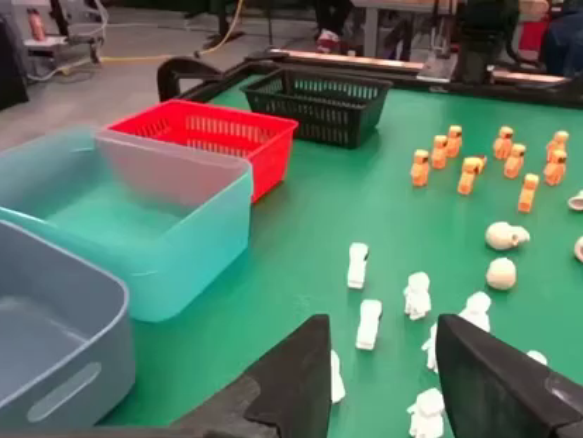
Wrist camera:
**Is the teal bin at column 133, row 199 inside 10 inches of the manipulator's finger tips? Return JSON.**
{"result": false}

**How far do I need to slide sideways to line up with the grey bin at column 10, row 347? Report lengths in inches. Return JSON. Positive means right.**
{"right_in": -8.3}

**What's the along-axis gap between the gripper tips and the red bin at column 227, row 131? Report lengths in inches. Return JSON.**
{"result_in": 15.1}

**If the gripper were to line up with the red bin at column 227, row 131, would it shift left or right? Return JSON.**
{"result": "left"}

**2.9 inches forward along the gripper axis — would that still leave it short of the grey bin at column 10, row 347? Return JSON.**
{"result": true}

